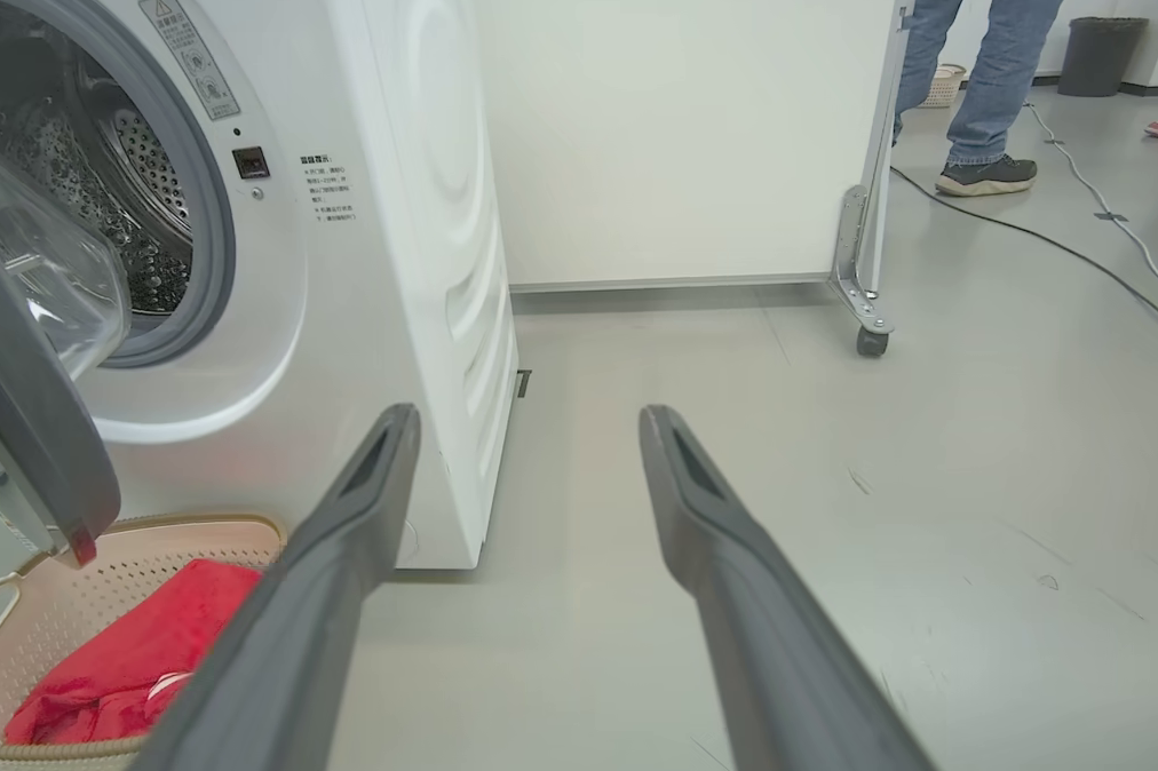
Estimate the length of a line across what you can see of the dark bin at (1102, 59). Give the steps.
Real size ≈ 26.9 cm
Edges: (1095, 97), (1110, 17)
Size in pixels = sqrt((1110 - 1095)^2 + (97 - 17)^2) = 81 px
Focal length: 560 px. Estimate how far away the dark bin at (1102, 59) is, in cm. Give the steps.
Depth = focal length * real size / size in pixels = 560 * 26.9 / 81 = 186.0 cm
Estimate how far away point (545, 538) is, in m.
0.674
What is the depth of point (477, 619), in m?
0.594
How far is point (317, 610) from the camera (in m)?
0.073
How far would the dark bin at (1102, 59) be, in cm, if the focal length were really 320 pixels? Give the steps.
Depth = focal length * real size / size in pixels = 320 * 26.9 / 81 = 106.3 cm
